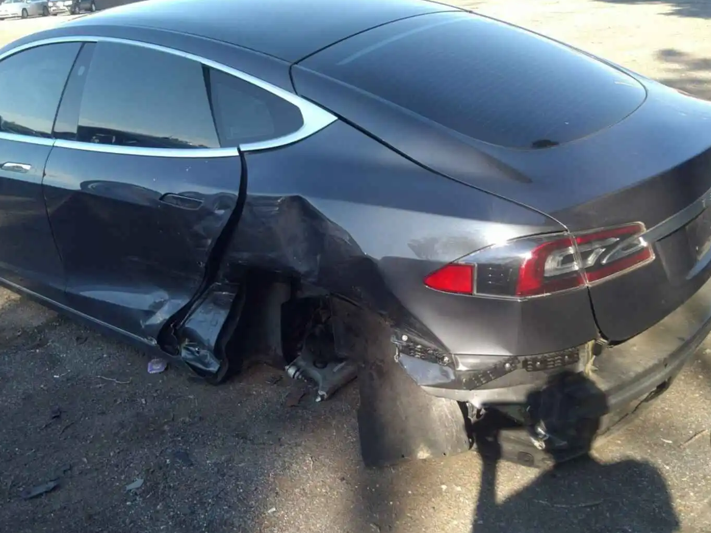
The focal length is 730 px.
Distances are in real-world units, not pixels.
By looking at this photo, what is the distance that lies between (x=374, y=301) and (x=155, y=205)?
44.1 inches

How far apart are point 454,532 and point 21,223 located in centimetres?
266

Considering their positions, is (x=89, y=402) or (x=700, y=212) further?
(x=89, y=402)

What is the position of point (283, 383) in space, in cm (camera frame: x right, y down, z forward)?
(-34, 55, 349)

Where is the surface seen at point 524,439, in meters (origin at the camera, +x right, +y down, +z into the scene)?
(0.60, 0.62, 2.66)

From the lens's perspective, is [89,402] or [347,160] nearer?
[347,160]

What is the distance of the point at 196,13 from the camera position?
3.41 metres

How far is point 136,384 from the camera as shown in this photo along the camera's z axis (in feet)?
11.7

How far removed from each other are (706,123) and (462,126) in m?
1.07

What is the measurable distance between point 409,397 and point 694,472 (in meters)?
1.07

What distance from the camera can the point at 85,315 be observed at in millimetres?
3641

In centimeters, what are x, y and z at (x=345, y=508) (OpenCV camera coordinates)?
(-4, 89, 272)

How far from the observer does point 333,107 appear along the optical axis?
8.79ft

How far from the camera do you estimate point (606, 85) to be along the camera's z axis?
3067mm

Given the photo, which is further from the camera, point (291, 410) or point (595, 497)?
point (291, 410)

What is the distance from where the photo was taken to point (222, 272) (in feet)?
10.1

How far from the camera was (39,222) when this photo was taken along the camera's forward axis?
3.66 meters

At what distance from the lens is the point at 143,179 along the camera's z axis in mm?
3115

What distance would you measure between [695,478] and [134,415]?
2.31 metres

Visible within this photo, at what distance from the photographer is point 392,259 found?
8.04ft

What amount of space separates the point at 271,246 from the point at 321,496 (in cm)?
96
